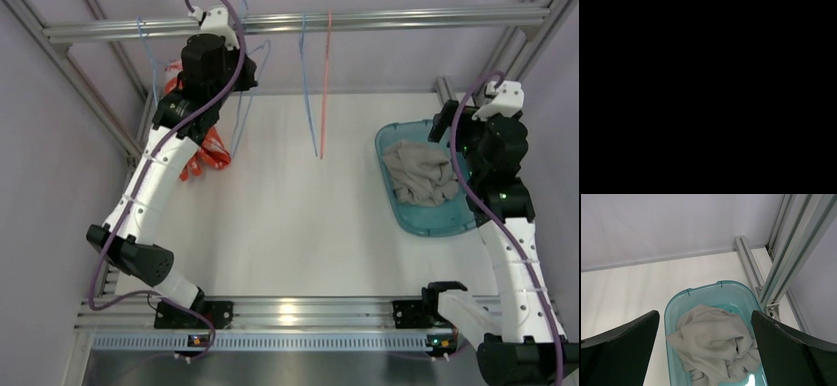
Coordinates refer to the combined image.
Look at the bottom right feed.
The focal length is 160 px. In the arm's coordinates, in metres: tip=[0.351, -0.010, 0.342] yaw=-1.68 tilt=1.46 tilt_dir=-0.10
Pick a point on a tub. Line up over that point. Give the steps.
Tub: pixel (669, 314)
Spot straight below the gripper: (715, 359)
Error right in the image ~ -0.120 m
Error up in the image ~ 0.118 m
Image right, in the arm's axes = (cos(yaw), sin(yaw)) = (cos(-1.68), sin(-1.68)) = (-0.109, -0.994)
Image up, in the arm's axes = (-sin(yaw), cos(yaw)) = (0.994, -0.109)
Move = error right * image right + error up * image up = -0.120 * (-0.109, -0.994) + 0.118 * (0.994, -0.109) = (0.130, 0.106) m
Target = tip + move = (0.351, -0.010) + (0.130, 0.106) = (0.481, 0.096) m
Length of the move = sqrt(0.130**2 + 0.106**2) = 0.168 m
Already lined up (within 0.02 m)? 0.168 >= 0.02, so no
